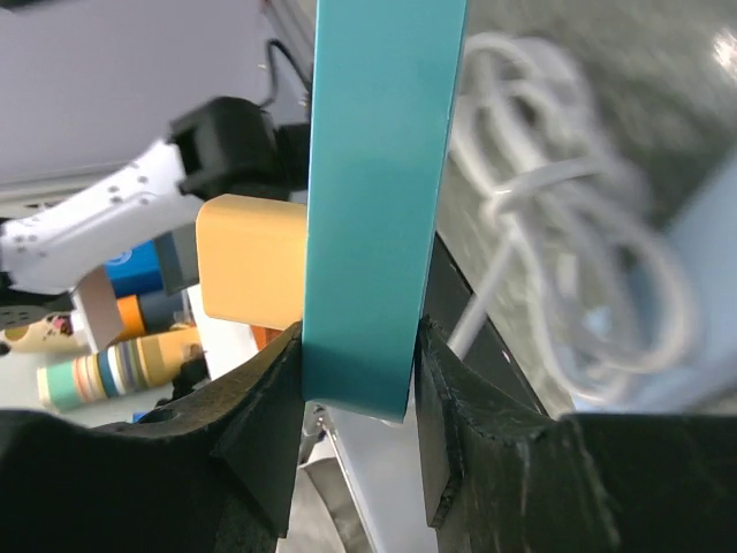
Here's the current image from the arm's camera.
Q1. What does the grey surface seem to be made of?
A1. It seems to be made of a smooth, hard material such as stone or laminate, though it is blurry.

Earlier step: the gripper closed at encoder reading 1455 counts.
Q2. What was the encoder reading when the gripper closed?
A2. The encoder reading was 1455 counts.

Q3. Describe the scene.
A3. A dark two-fingered gripper holds a long teal block close to the camera. A bundled white cord lies on a grey surface to the right. On the left are a yellow-orange block, a white and black arm-like part and a clutter of colourful items.

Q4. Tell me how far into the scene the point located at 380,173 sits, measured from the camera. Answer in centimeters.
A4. 10.7 centimetres.

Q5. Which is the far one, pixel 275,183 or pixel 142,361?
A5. Pixel 142,361.

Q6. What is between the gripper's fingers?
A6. A long teal block is between the two dark gripper fingers.

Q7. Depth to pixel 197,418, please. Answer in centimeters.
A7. 7.2 centimetres.

